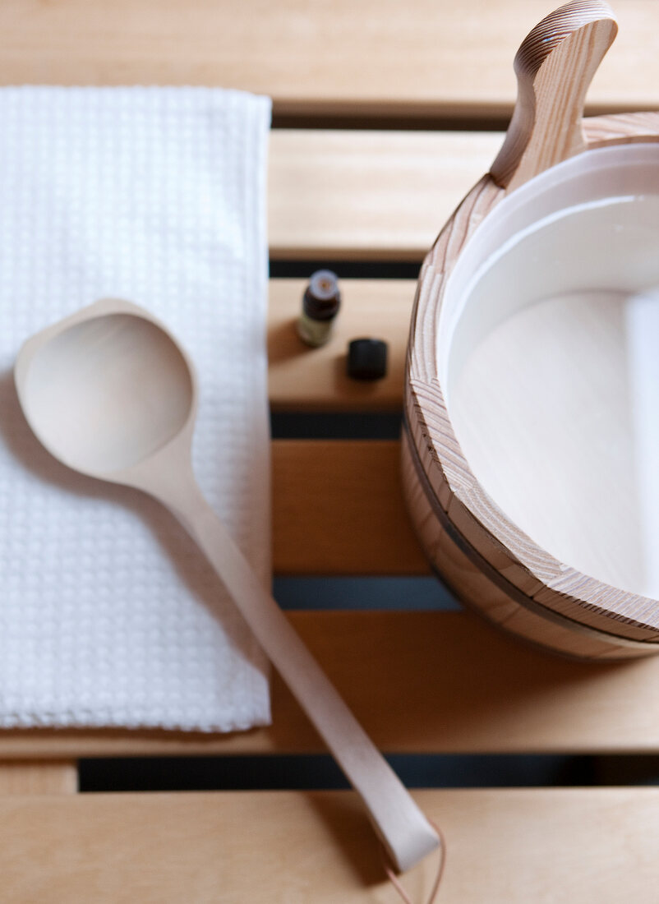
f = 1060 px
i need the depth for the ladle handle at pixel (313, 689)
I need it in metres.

Roughly 0.562 m.

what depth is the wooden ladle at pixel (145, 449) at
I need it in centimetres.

The depth is 58.9 cm.

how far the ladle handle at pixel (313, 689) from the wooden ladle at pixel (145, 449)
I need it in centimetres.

The distance is about 16.0 cm.

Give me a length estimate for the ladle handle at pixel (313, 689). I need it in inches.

Looks like 9.3 in.

